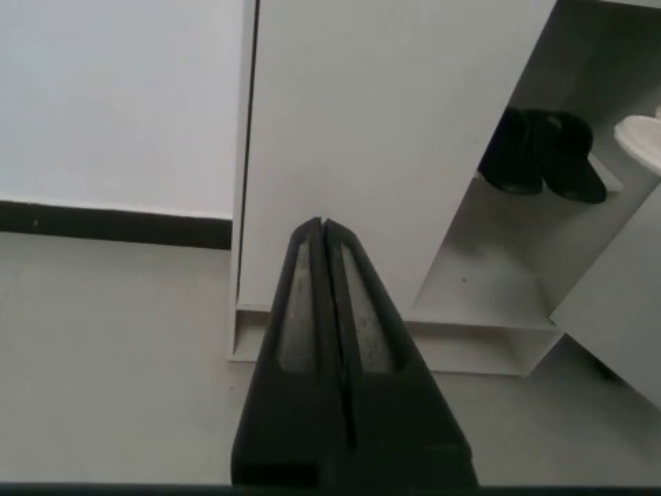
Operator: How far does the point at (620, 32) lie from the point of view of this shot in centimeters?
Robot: The point at (620, 32) sits about 67.4 centimeters away.
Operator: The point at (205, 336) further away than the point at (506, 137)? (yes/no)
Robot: yes
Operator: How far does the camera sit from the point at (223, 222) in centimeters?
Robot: 86.6 centimeters.
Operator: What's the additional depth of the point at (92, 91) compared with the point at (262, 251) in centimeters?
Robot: 13.8 centimeters more distance.
